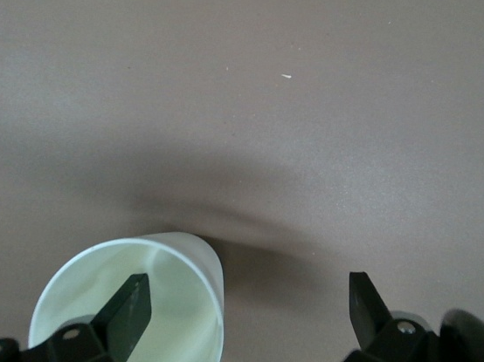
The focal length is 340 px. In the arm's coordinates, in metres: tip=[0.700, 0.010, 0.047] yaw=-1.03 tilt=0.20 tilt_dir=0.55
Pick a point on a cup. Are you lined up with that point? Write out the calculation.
Cup: at (178, 302)
Where the gripper would land: (253, 254)
Offset right in the picture ≈ -0.048 m
Offset up in the picture ≈ -0.029 m
Picture right, in the arm's axes = (cos(yaw), sin(yaw)) = (cos(-1.03), sin(-1.03)) = (0.515, -0.857)
Picture up, in the arm's axes = (-sin(yaw), cos(yaw)) = (0.857, 0.515)
Move = offset right × picture right + offset up × picture up = -0.048 × (0.515, -0.857) + (-0.029) × (0.857, 0.515) = (-0.050, 0.026) m
New position = tip + move = (0.700, 0.010) + (-0.050, 0.026) = (0.650, 0.036) m
Length of the move = √((-0.050)² + 0.026²) = 0.056 m
Lined up (within 0.02 m)? 0.056 ≥ 0.02, so no
